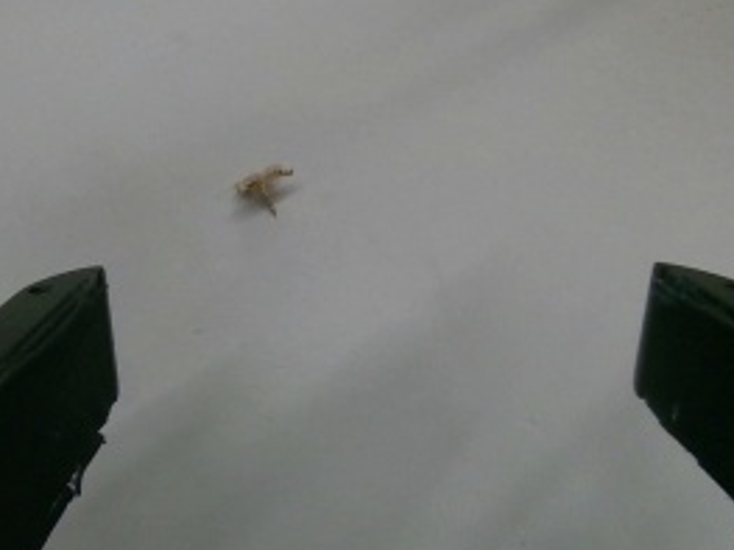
Say which is more distant from the camera: pixel (509, 174) or pixel (369, 311). Answer: Pixel (509, 174)
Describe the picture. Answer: A small tan-brown bit lies on a plain pale grey-white surface, with two dark gripper fingers at the left and right edges.
What's the camera's distance to pixel (408, 266)? Answer: 5.8 inches
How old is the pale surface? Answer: Can't tell from the photo.
Report the depth value at the tan crumb @ (263, 182). Answer: 6.0 inches
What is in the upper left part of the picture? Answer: It is a small, irregular tan-brown bit that looks like a crumb or a scrap of dried plant.
Estimate the distance from the camera to pixel (665, 62). Answer: 7.7 inches
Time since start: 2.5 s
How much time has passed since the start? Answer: 2.5 seconds.
